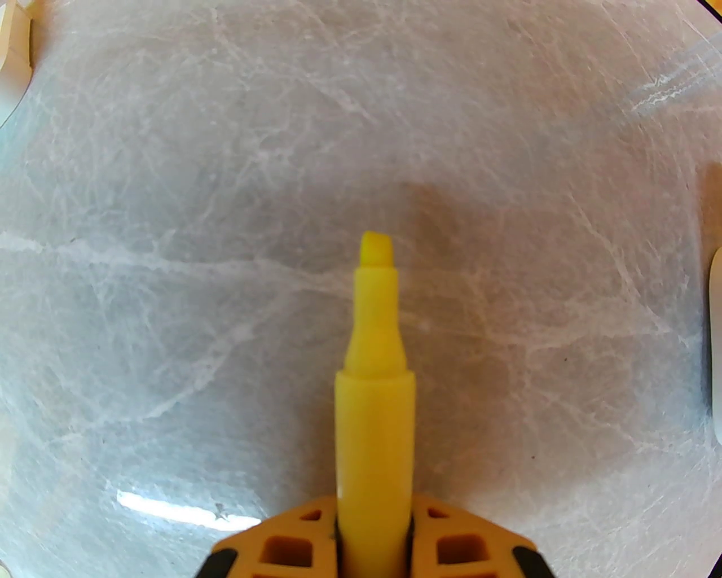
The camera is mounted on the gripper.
The camera's distance to the bare-tipped yellow pen at pixel (374, 395) comes out to 0.066 meters.
Measured in 3D, the distance from pixel (567, 414) to the bare-tipped yellow pen at pixel (374, 395) is 0.066 meters.
From the look of it, pixel (617, 450) is 0.098 meters from the camera.
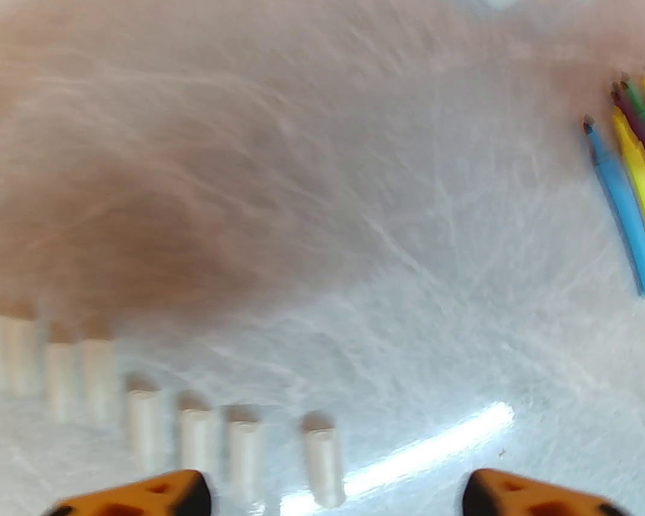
The camera's distance to pixel (142, 318) comes out to 0.164 meters.
Measured in 3D, the distance from pixel (334, 213) to the pen caps at pixel (247, 456) is 0.116 meters.
From the look of it, the pen caps at pixel (247, 456) are 0.167 meters from the camera.
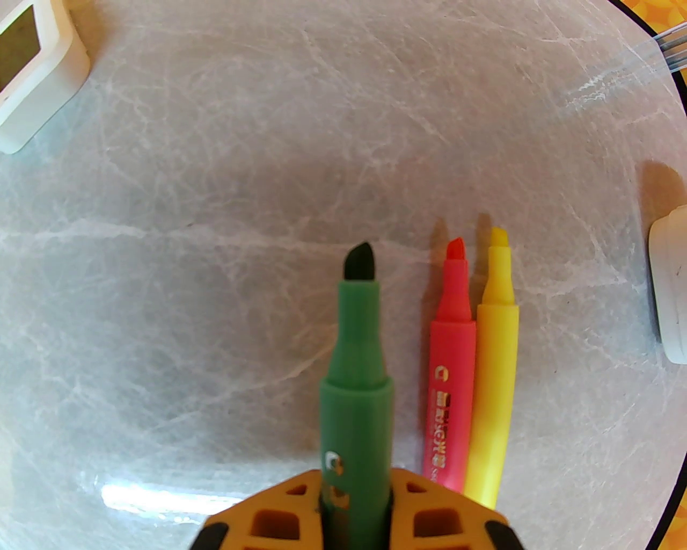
The camera's distance to the uncapped green pen at pixel (356, 349) comes out to 0.064 meters.
Measured in 3D, the distance from the uncapped green pen at pixel (356, 349) to the uncapped pink pen at pixel (450, 365) is 0.053 meters.
From the look of it, the uncapped pink pen at pixel (450, 365) is 0.106 meters from the camera.
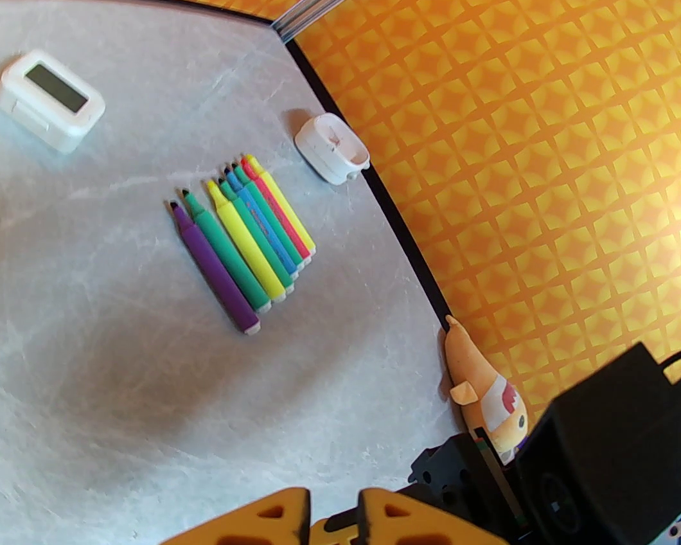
The camera's distance to pixel (645, 468) comes out to 0.063 meters.
Measured in 3D, the distance from pixel (645, 468) to pixel (32, 464) is 0.259 meters.
From the look of it, pixel (11, 126) is 0.221 meters from the camera.
